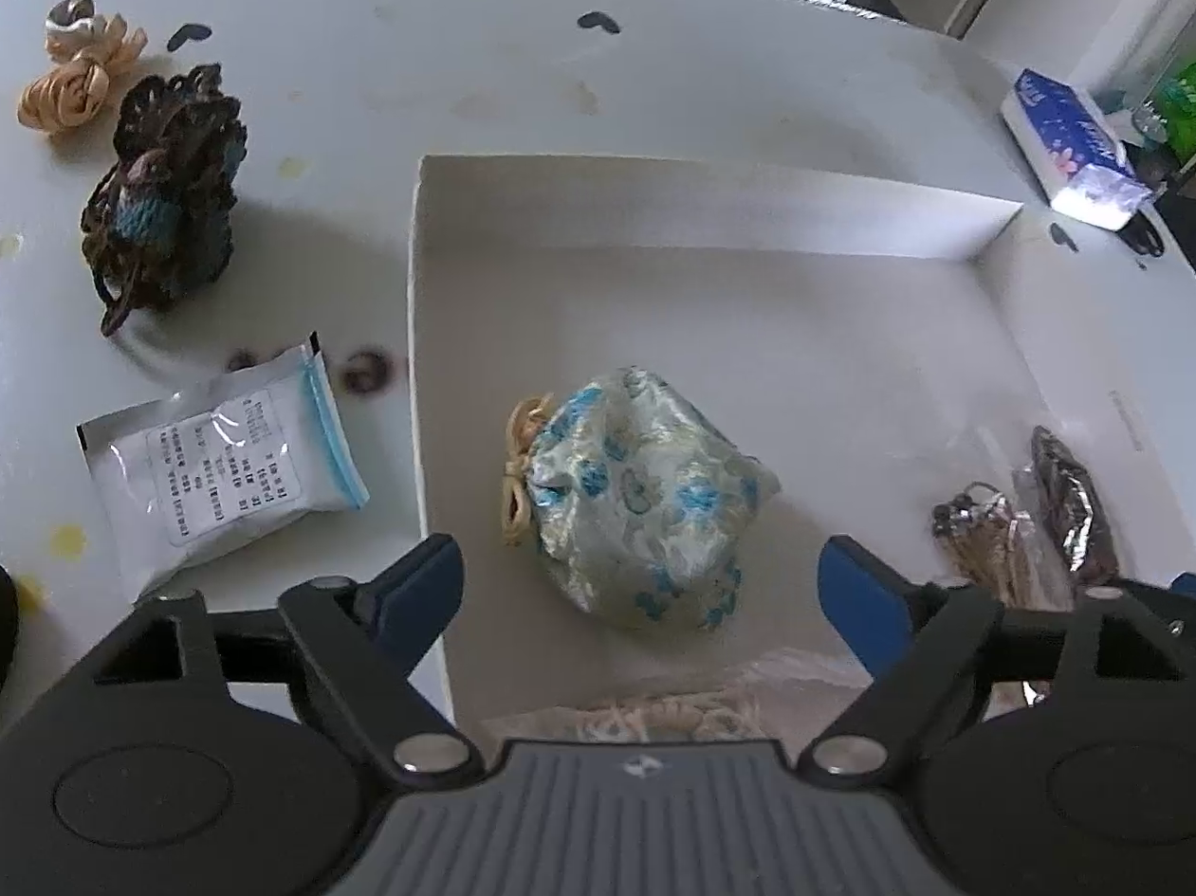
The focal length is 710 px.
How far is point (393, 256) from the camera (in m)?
0.277
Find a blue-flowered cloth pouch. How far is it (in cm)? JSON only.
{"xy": [642, 505], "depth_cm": 19.2}
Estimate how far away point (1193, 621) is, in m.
0.143
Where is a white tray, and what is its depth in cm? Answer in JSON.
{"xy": [698, 192], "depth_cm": 29.3}
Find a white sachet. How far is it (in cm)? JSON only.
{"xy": [215, 460], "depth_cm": 20.8}
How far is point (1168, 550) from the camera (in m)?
0.264
